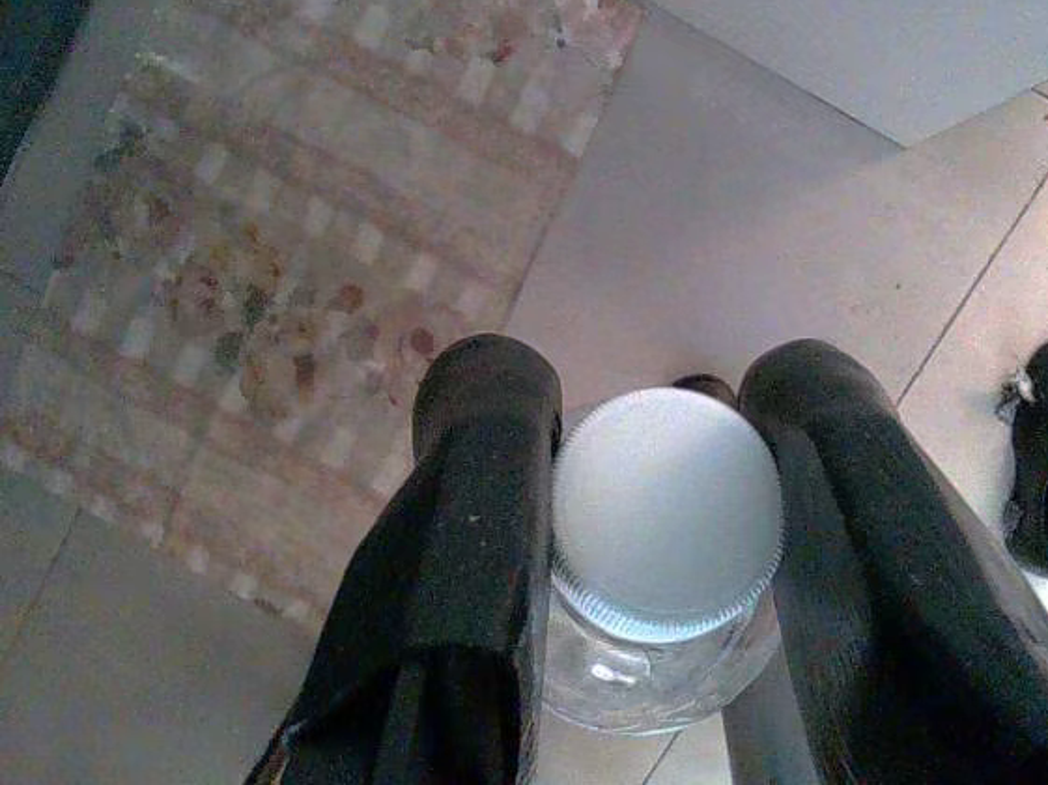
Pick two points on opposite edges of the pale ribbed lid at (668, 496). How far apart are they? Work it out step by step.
True size ~ 2.8 cm
Edge pixels: (668, 389), (668, 642)
Apparent size = 642 - 389 = 253 px
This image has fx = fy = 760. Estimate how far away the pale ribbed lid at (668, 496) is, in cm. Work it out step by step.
Depth = focal length * true size / apparent size = 760 * 2.8 / 253 = 8.4 cm
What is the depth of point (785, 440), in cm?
8.5
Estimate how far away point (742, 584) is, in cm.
8.0
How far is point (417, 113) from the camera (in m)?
0.633
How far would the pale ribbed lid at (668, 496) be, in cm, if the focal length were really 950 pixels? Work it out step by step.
Depth = focal length * true size / apparent size = 950 * 2.8 / 253 = 10.5 cm
